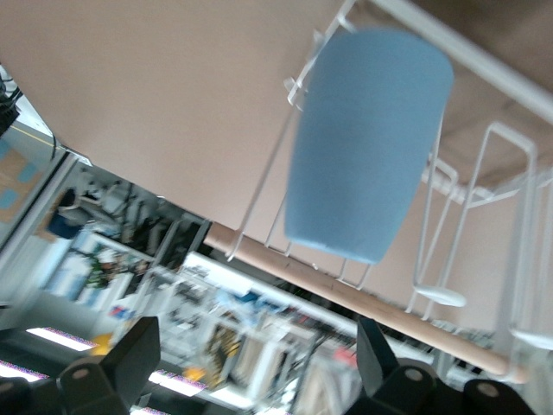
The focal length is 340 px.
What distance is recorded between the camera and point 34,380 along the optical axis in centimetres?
11.1

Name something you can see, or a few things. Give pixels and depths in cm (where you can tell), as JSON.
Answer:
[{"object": "light wooden rod", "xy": [346, 298], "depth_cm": 21.3}, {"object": "white wire rack", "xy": [523, 233]}]

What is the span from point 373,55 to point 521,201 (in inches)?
7.55

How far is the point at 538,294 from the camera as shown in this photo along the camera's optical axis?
0.223 meters

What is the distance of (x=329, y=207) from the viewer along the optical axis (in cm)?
16.5

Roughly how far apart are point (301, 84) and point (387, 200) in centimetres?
18.1

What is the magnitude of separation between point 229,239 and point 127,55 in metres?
0.293

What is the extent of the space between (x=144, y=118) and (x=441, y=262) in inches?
21.08

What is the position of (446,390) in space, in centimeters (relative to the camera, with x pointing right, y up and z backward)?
(5.3, -5.7, -10.5)

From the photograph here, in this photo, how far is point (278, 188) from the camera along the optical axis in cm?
54.7

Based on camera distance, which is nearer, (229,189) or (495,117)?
(495,117)

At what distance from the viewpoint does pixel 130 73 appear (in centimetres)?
40.1

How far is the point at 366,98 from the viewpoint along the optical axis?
0.167 metres

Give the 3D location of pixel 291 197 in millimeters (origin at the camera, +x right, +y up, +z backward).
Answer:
(7, 8, -185)

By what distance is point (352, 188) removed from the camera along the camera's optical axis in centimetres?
16.2

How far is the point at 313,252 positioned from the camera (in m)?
0.804

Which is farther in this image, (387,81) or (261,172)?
(261,172)

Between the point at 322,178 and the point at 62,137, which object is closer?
the point at 322,178
